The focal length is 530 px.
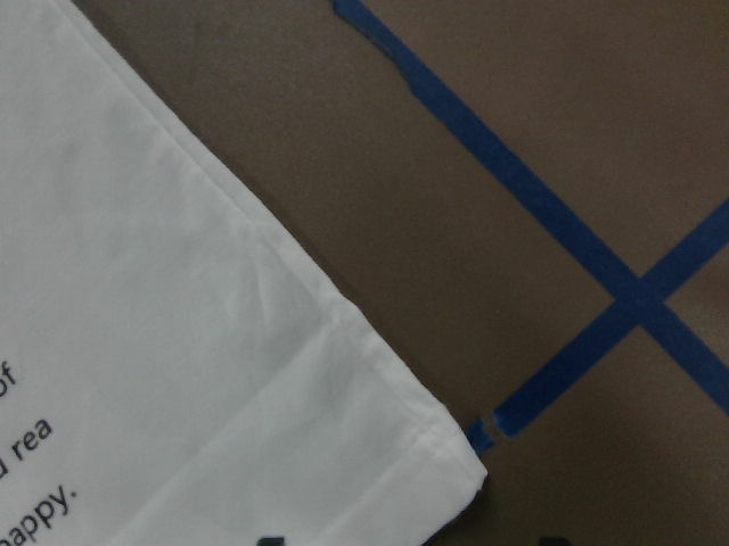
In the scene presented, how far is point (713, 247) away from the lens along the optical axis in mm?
163

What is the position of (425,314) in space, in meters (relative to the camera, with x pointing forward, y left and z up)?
(0.172, -0.019, -0.014)

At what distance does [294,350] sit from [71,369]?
0.263ft

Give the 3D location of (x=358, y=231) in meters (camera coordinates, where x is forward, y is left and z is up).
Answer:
(0.177, 0.003, 0.013)

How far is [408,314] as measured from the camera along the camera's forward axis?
17.2 cm

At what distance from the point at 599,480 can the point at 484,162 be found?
4.17 inches

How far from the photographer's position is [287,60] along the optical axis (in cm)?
18.6

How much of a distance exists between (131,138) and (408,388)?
131mm

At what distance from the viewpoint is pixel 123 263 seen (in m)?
0.184

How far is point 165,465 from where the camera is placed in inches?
6.89

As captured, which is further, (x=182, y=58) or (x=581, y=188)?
(x=182, y=58)

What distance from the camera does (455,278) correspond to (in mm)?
172

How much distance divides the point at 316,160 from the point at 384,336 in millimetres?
64

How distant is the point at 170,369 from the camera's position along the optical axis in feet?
0.585

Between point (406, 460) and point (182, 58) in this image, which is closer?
point (406, 460)

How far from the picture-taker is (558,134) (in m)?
0.172

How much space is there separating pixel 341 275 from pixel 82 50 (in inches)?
5.01

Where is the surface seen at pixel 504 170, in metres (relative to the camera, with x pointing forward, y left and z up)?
(0.173, -0.045, 0.033)

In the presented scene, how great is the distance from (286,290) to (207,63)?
0.089 metres

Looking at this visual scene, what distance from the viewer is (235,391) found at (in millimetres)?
174
